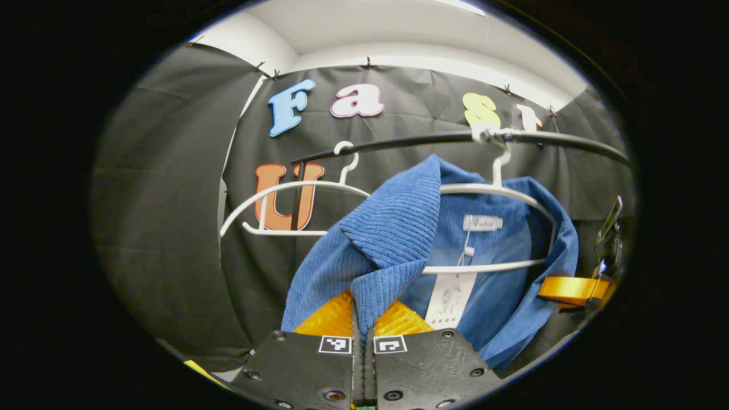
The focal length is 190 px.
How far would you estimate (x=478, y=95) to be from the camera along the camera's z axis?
0.53 metres

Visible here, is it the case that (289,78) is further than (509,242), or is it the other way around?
(289,78)

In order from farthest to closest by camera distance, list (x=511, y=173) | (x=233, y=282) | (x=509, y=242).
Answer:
(x=233, y=282), (x=511, y=173), (x=509, y=242)

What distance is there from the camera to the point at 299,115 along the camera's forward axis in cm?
65.2

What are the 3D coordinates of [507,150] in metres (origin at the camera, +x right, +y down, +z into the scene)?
(0.161, -0.074, 0.146)

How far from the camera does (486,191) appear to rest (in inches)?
5.80

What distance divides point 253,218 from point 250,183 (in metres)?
0.17

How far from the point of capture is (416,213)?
11.3cm

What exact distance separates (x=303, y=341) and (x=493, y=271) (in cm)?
19.6

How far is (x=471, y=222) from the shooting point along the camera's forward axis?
0.510ft

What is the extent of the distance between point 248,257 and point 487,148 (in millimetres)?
1082

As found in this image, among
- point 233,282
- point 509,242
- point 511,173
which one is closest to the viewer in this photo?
point 509,242

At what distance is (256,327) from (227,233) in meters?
0.59

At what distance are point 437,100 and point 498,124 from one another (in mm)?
281

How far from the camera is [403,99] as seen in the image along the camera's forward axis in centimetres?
60.2

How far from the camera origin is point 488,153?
525 millimetres

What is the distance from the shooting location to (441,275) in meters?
0.15

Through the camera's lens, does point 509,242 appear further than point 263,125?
No

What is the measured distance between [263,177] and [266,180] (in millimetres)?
24

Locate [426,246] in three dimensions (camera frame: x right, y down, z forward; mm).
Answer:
(39, 27, 107)

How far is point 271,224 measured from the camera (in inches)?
24.75

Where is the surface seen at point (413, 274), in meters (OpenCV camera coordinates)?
(0.031, 0.046, 0.103)

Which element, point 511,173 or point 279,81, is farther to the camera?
point 279,81
